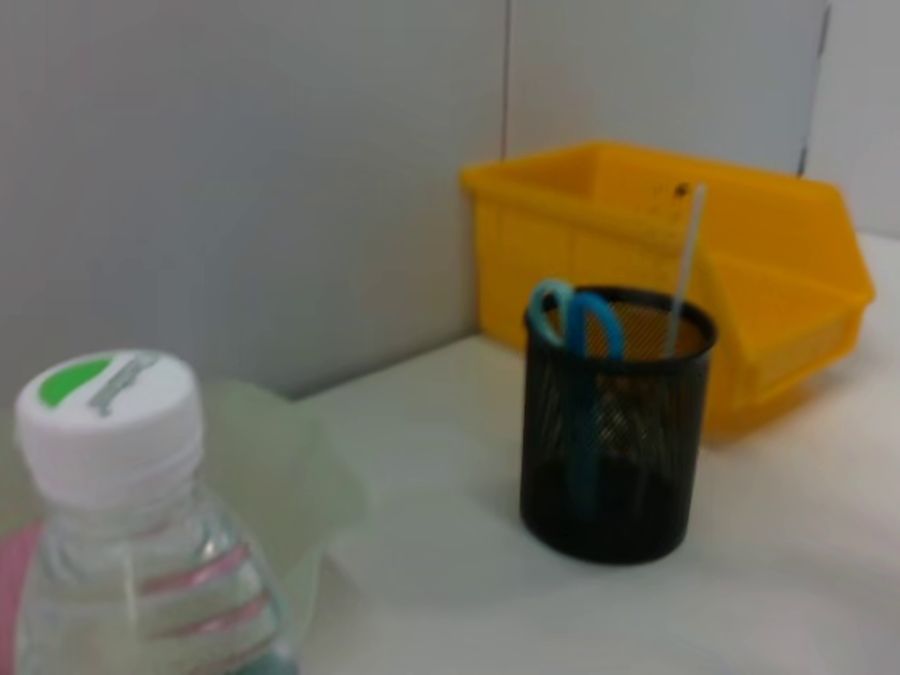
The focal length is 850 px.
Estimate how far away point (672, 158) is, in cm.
60.1
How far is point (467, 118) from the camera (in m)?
0.56
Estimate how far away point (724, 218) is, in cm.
57.4
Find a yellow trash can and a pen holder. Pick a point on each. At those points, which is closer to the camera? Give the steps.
Yellow trash can: pixel (788, 281), depth ≈ 53.5 cm
Pen holder: pixel (615, 423), depth ≈ 36.5 cm
Depths: 36.5 < 53.5
Answer: pen holder
